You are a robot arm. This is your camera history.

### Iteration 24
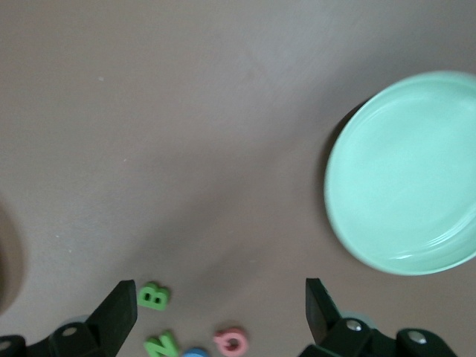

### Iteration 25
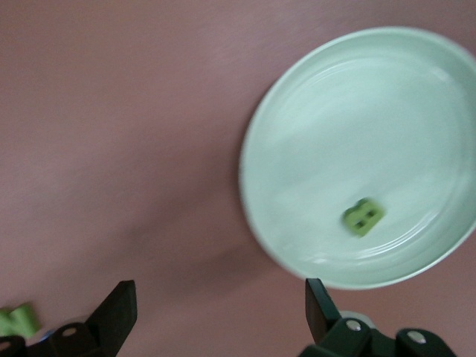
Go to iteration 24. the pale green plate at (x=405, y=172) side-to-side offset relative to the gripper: right: 7.3 in

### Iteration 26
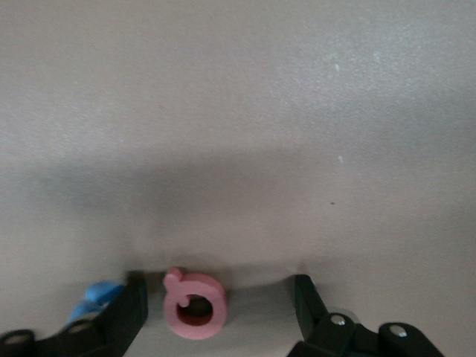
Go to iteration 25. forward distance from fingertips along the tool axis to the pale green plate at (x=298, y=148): 3.0 in
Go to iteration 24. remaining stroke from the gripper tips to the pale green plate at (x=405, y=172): 5.5 in
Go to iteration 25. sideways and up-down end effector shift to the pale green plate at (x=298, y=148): right: 2.3 in, then up: 3.0 in
